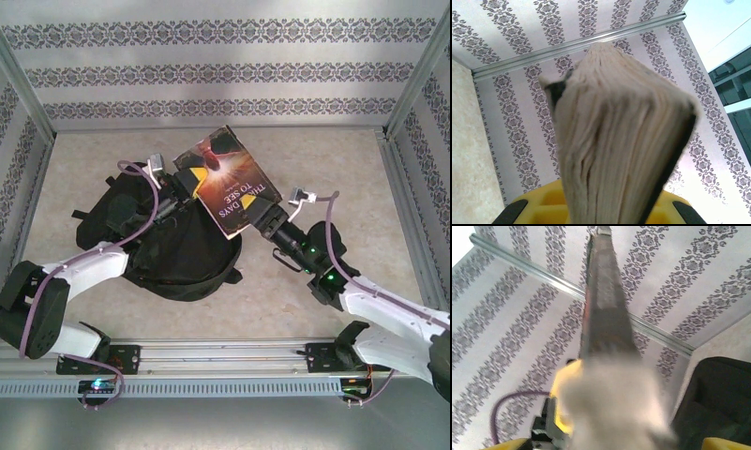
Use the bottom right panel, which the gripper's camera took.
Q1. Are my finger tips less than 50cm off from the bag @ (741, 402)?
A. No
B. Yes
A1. B

